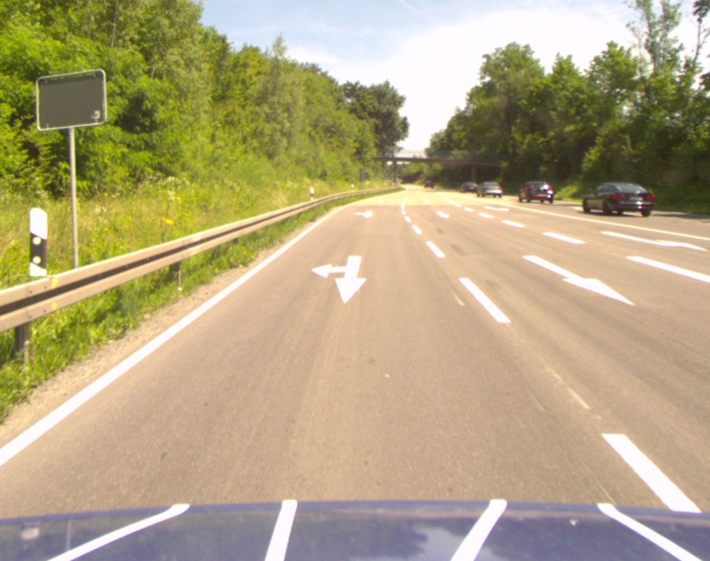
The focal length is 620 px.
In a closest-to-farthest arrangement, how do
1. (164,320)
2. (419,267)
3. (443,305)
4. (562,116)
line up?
(164,320) < (443,305) < (419,267) < (562,116)

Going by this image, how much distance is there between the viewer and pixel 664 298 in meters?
9.25

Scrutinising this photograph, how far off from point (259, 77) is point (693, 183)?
3678 cm

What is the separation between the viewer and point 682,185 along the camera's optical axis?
41319mm

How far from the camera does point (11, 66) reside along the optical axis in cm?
1247

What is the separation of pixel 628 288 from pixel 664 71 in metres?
47.1

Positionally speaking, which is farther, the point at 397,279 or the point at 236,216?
the point at 236,216

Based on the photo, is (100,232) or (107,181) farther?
(107,181)

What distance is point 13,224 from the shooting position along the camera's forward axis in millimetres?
10396

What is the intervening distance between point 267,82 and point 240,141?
1051 centimetres

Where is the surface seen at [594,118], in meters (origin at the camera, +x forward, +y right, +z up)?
(62.11, 23.12, 16.24)

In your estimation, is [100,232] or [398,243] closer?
[100,232]

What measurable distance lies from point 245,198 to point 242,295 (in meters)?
18.6

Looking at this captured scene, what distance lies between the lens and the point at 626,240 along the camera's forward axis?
671 inches

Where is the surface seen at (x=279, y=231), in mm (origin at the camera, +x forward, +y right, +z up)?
(18200, -2374, 1482)

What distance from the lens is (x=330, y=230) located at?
20787 millimetres

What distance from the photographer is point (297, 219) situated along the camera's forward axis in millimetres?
23431

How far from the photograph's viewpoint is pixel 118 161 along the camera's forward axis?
19176 millimetres

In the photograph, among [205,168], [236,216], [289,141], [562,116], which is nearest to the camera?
[236,216]

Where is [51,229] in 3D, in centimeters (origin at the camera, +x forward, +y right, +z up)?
(1133, -594, 97)

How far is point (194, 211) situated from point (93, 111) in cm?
1149

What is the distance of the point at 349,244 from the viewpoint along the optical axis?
644 inches

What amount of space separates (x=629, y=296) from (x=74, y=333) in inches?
295
